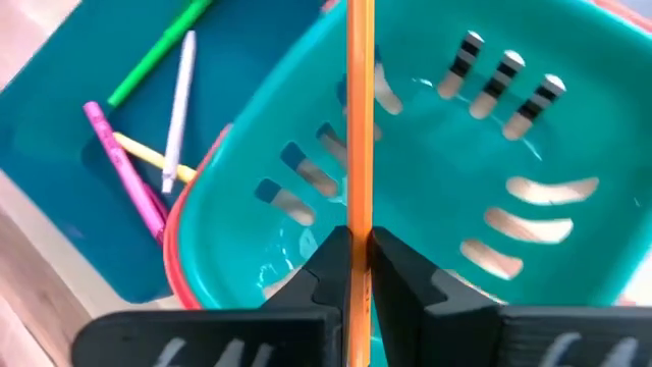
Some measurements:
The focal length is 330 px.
sensor-to-point <431, 286> distance: 6.7 cm.
sensor-to-basket at <459, 184> distance: 23.2 cm.
sensor-to-point <131, 227> distance: 26.2 cm.
